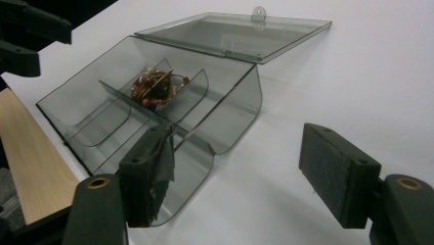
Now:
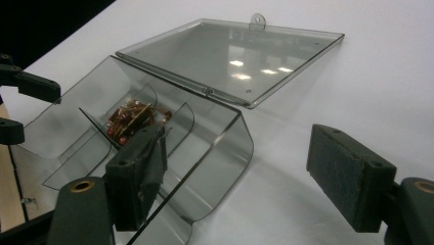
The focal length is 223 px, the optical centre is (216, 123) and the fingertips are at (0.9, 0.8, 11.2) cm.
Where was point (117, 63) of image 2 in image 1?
[135, 43]
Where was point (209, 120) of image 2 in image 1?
[222, 85]
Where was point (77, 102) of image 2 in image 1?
[98, 74]
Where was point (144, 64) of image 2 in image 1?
[165, 40]
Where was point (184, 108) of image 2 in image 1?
[200, 75]
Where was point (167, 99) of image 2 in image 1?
[183, 71]
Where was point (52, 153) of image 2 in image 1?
[71, 120]
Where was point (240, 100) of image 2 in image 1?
[253, 57]
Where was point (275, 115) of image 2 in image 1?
[277, 81]
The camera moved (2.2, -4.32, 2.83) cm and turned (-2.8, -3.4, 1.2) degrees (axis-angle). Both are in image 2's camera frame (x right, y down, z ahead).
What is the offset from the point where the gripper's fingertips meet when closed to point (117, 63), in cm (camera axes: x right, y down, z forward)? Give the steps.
In image 1: (135, 43)
Lens distortion: small
With the camera's turn undone = (135, 43) rotated by (2.8, 3.4, -1.2) degrees = (147, 34)
Parallax in x = 147 - 117 = 30 px
Pixels from centre = 147 - 216 = -69 px
Depth = (focal length · move right - pixels from centre · move ahead) / parallax = (223 · 2.2 - (-69) · 2.83) / 30 = (490.6 - (-195.27)) / 30 = 685.87 / 30 = 22.9 cm
Right of the camera = (x - centre x) · depth / focal length = (117 - 216) · 22.9 / 223 = -10.2 cm
Down from the camera = (y - centre y) · depth / focal length = (63 - 123) · 22.9 / 223 = -6.2 cm
Offset = (right, down, depth) - fingertips = (-10.2, -6.2, 22.9) - (0.9, 0.8, 11.2) = (-11.1, -7.0, 11.7) cm
Would the fingertips close on that exact spot? no
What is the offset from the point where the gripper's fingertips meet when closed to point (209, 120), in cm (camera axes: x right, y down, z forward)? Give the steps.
In image 1: (222, 85)
Lens distortion: small
With the camera's turn undone = (222, 85) rotated by (2.8, 3.4, -1.2) degrees = (234, 73)
Parallax in y = 73 - 120 = -47 px
Pixels from centre = 73 - 123 = -50 px
Depth = (focal length · move down - pixels from centre · move ahead) / parallax = (223 · (-4.32) - (-50) · 2.83) / (-47) = (-963.36 - (-141.5)) / (-47) = -821.86 / (-47) = 17.5 cm
Right of the camera = (x - centre x) · depth / focal length = (209 - 216) · 17.5 / 223 = -0.5 cm
Down from the camera = (y - centre y) · depth / focal length = (120 - 123) · 17.5 / 223 = -0.2 cm
Offset = (right, down, depth) - fingertips = (-0.5, -0.2, 17.5) - (0.9, 0.8, 11.2) = (-1.4, -1.0, 6.3) cm
Would the fingertips close on that exact spot? no
